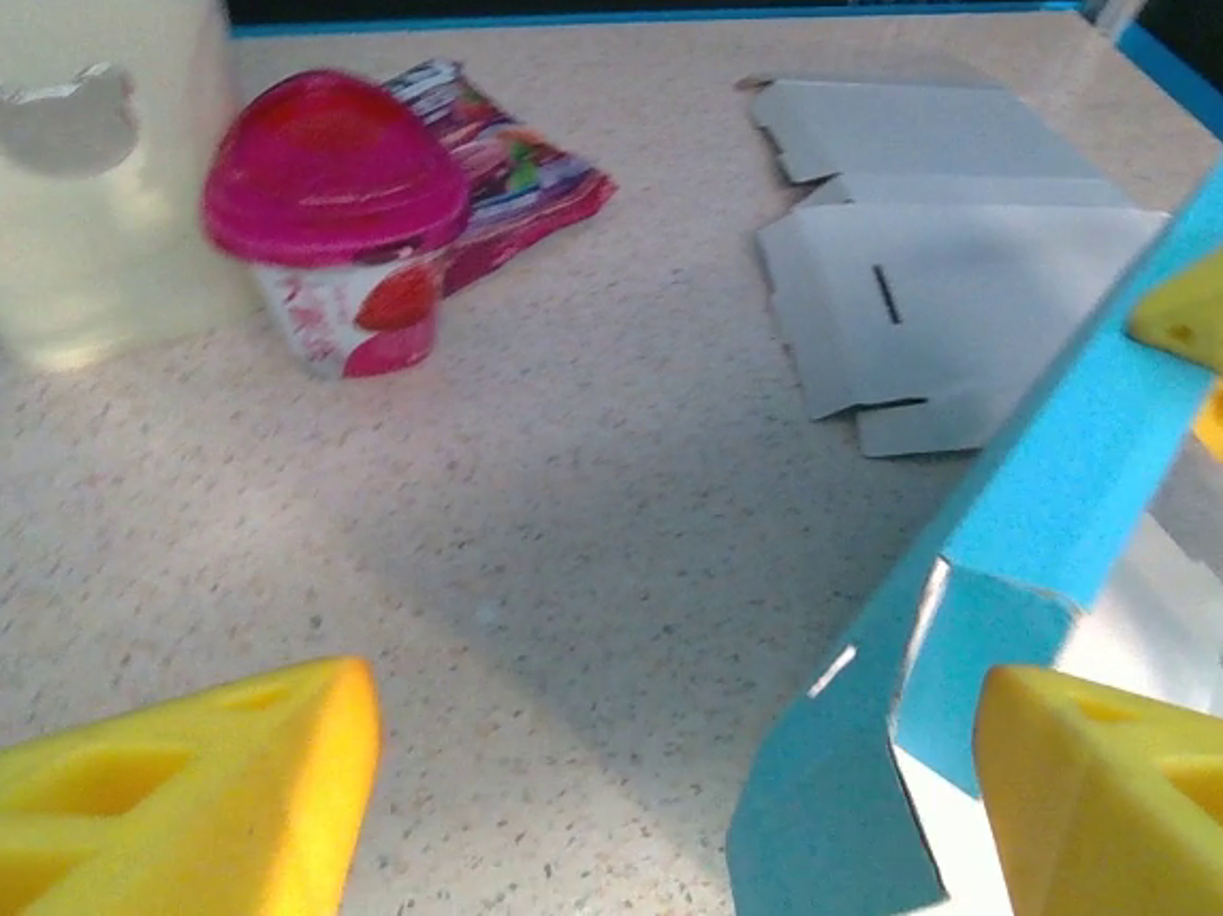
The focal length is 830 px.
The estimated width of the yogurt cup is 9 centimetres.
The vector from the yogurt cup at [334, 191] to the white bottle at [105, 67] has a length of 8 centimetres.
